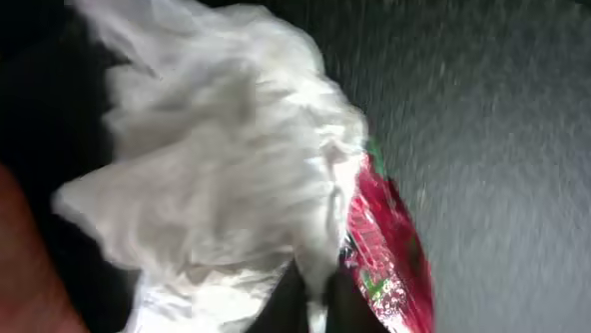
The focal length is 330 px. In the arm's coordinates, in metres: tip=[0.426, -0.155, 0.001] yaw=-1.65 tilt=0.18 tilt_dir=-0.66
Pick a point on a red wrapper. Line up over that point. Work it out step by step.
Red wrapper: at (384, 259)
Where the gripper would land: (317, 269)
Gap right in the image ≈ 0.020 m
Gap up in the image ≈ 0.002 m
Image right, in the arm's axes = (cos(yaw), sin(yaw)) = (cos(-1.65), sin(-1.65)) = (-0.079, -0.997)
Image up, in the arm's axes = (-sin(yaw), cos(yaw)) = (0.997, -0.079)
Move = gap right × image right + gap up × image up = 0.020 × (-0.079, -0.997) + 0.002 × (0.997, -0.079) = (0.000, -0.020) m
New position = tip + move = (0.426, -0.155) + (0.000, -0.020) = (0.426, -0.175) m
Length of the move = √(0.000² + (-0.020)²) = 0.02000 m
Lined up to begin with (within 0.02 m)? 0.02000 ≥ 0.02, so no
